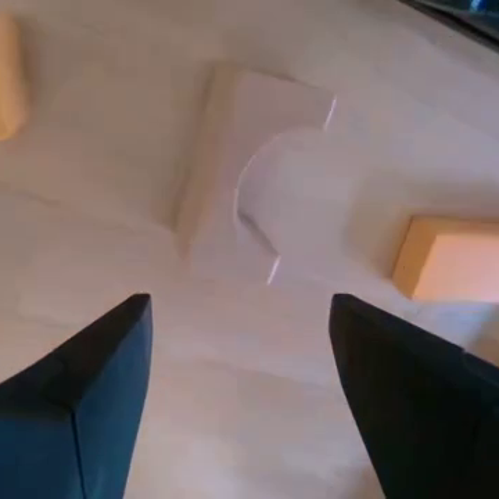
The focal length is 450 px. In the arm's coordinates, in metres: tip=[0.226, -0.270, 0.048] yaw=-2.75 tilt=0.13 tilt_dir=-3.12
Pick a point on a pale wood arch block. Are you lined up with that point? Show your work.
Pale wood arch block: pixel (226, 169)
Where the gripper would land: (204, 242)
Offset right in the picture: about 0.007 m
Offset up in the picture: about 0.025 m
Picture right, in the arm's axes = (cos(yaw), sin(yaw)) = (cos(-2.75), sin(-2.75)) = (-0.924, -0.382)
Picture up, in the arm's axes = (-sin(yaw), cos(yaw)) = (0.382, -0.924)
Move = offset right * picture right + offset up * picture up = 0.007 * (-0.924, -0.382) + 0.025 * (0.382, -0.924) = (0.003, -0.026) m
Goal = tip + move = (0.226, -0.270) + (0.003, -0.026) = (0.229, -0.296) m
Distance to move = sqrt(0.003^2 + (-0.026)^2) = 0.026 m
Lined up (within 0.02 m)? 0.026 >= 0.02, so no
